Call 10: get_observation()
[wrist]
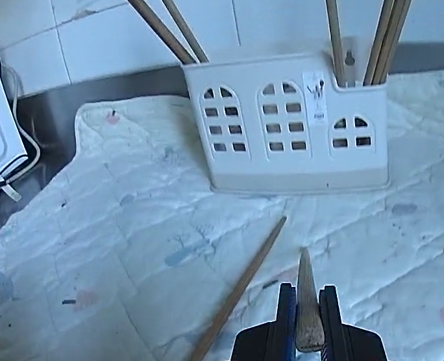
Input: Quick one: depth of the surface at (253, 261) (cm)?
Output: roughly 32 centimetres
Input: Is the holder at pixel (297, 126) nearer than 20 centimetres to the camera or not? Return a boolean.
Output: false
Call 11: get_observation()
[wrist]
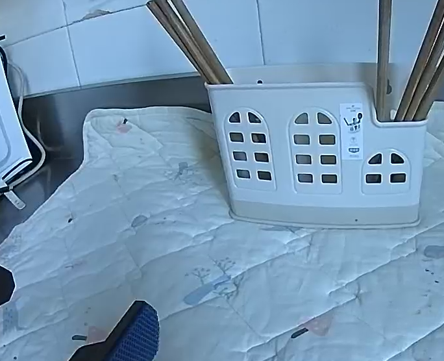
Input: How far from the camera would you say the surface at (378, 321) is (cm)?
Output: roughly 26 centimetres
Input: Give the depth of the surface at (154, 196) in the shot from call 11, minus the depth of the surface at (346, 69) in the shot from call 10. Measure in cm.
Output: 16 centimetres
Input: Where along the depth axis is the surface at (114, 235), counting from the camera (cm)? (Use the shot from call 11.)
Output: roughly 43 centimetres
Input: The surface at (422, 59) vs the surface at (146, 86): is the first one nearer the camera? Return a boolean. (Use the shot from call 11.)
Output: true
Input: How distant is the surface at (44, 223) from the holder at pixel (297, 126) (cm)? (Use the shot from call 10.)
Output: roughly 33 centimetres
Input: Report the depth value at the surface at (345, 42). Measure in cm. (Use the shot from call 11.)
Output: roughly 45 centimetres
